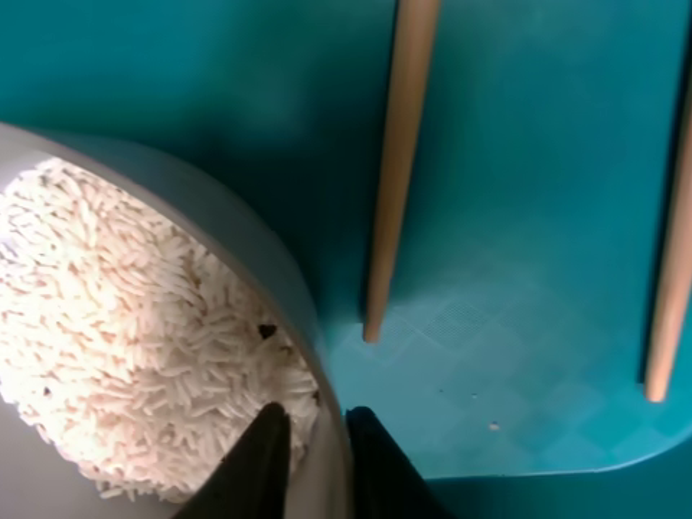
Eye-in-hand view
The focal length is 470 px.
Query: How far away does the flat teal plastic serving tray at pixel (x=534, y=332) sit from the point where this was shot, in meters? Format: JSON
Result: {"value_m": 0.113}
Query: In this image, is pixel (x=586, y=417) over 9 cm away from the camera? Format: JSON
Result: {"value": true}
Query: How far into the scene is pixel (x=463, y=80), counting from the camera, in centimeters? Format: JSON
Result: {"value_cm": 9.2}
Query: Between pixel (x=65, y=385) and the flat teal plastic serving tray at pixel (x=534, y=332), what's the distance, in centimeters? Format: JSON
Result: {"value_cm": 11.5}
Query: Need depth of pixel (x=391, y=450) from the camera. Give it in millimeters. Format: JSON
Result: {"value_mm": 73}
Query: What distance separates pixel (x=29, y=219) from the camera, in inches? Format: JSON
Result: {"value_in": 4.0}
